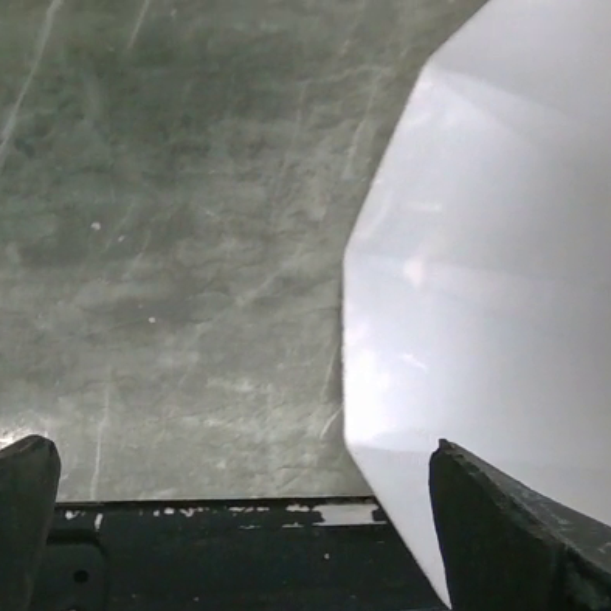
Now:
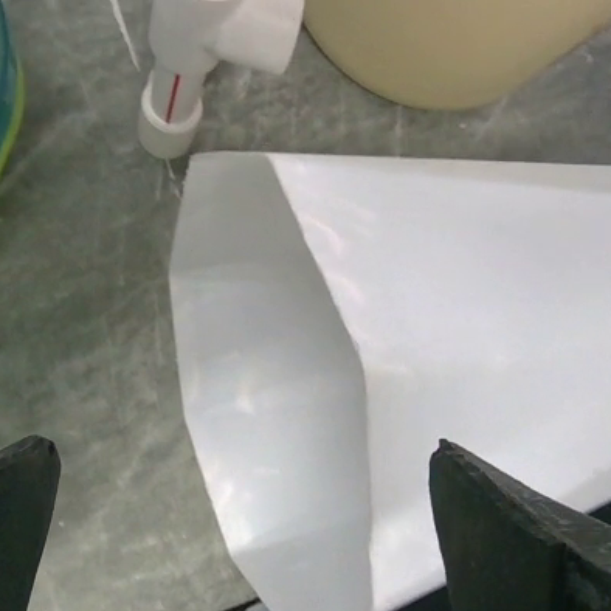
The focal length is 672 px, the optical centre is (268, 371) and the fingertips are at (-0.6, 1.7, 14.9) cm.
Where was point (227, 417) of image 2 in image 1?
[388, 278]
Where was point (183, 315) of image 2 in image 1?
[410, 128]
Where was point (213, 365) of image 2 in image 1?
[405, 208]
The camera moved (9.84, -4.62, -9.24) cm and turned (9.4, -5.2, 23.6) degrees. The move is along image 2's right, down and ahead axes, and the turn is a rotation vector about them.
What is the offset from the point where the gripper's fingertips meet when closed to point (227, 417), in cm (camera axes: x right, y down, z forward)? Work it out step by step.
Same point in image 1: (388, 278)
Lens distortion: small
Without the rotation = (388, 278) rotated by (-9.4, 5.2, -23.6) degrees = (423, 332)
Parallax in x = 423 - 227 = 196 px
Pixels from centre = 423 - 268 = 155 px
Depth = (focal length · move right - pixels from centre · move ahead) / parallax = (672 · 9.84 - 155 · (-9.24)) / 196 = (6612.48 - (-1432.2)) / 196 = 8044.68 / 196 = 41.0 cm
Right of the camera = (x - centre x) · depth / focal length = (227 - 268) · 41.0 / 672 = -2.5 cm
Down from the camera = (y - centre y) · depth / focal length = (417 - 371) · 41.0 / 672 = 2.8 cm
Offset = (right, down, depth) - fingertips = (-2.5, 2.8, 41.0) - (-0.6, 1.7, 14.9) = (-1.9, 1.1, 26.1) cm
Would closing now pinch that exact spot? no
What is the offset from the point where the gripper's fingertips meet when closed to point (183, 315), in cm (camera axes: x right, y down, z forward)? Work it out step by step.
Same point in image 1: (410, 128)
Lens distortion: small
Without the rotation = (410, 128) rotated by (-9.4, 5.2, -23.6) degrees = (380, 194)
Parallax in x = 380 - 183 = 197 px
Pixels from centre = 380 - 268 = 112 px
Depth = (focal length · move right - pixels from centre · move ahead) / parallax = (672 · 9.84 - 112 · (-9.24)) / 197 = (6612.48 - (-1034.88)) / 197 = 7647.36 / 197 = 38.8 cm
Right of the camera = (x - centre x) · depth / focal length = (183 - 268) · 38.8 / 672 = -4.9 cm
Down from the camera = (y - centre y) · depth / focal length = (315 - 371) · 38.8 / 672 = -3.2 cm
Offset = (right, down, depth) - fingertips = (-4.9, -3.2, 38.8) - (-0.6, 1.7, 14.9) = (-4.3, -4.9, 23.9) cm
Would closing now pinch that exact spot? no
